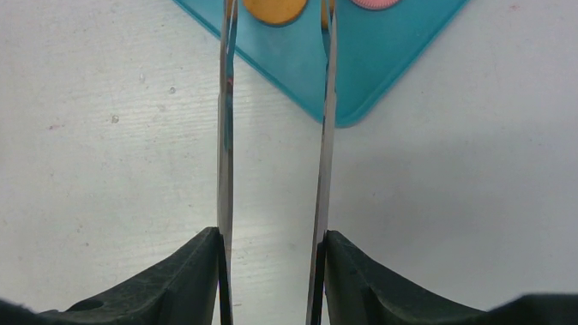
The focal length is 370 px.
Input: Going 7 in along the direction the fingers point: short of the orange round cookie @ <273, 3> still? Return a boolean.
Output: False
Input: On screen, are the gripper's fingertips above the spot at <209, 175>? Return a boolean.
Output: False.
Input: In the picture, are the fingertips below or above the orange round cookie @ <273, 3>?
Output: In the picture, the fingertips are below the orange round cookie @ <273, 3>.
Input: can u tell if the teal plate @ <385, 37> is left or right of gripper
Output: right
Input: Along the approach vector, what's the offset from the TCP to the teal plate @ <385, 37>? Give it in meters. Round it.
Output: It's 0.14 m.
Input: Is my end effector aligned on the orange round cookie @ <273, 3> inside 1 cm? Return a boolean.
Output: False
